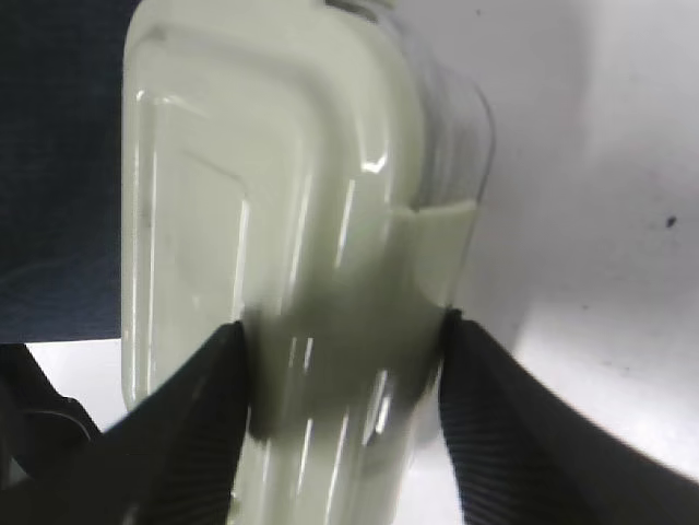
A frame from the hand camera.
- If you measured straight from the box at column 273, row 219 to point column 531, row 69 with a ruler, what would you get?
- 2.8 in
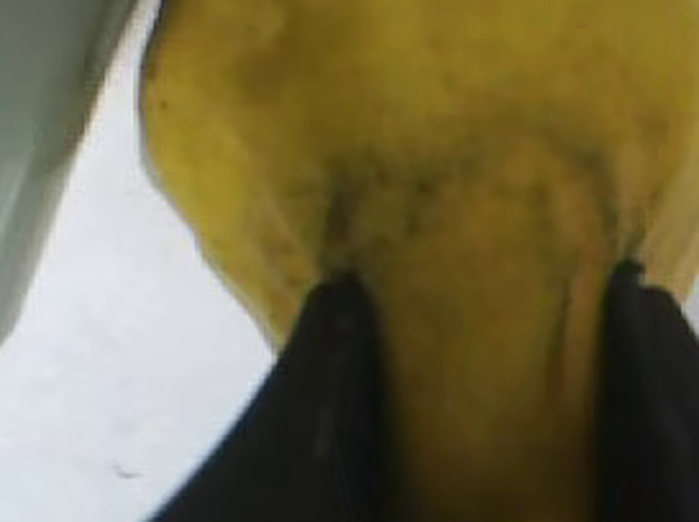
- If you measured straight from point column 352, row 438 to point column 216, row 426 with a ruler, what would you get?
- 4.6 in
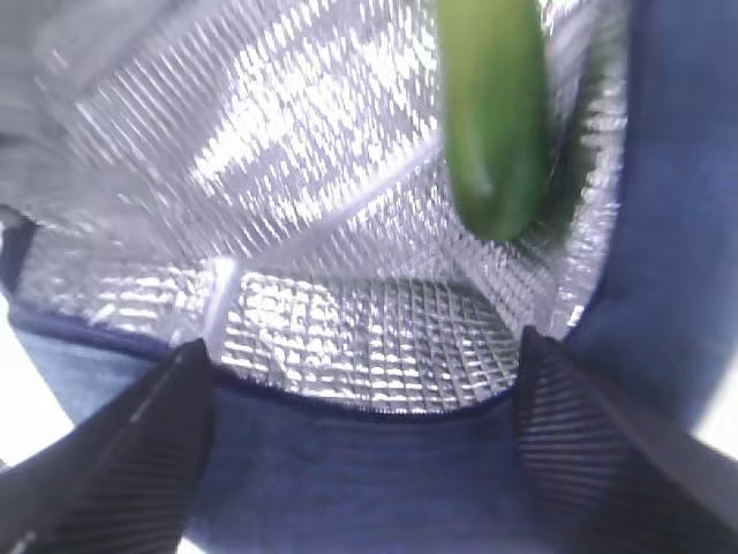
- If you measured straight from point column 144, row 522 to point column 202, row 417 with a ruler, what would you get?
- 1.0 in
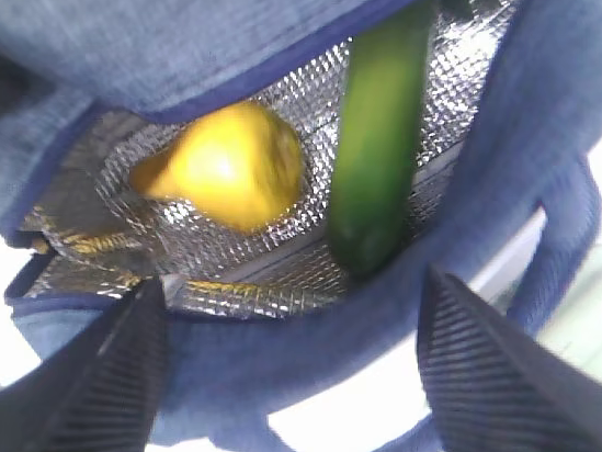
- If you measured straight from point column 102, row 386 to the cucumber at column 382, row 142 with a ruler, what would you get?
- 6.5 in
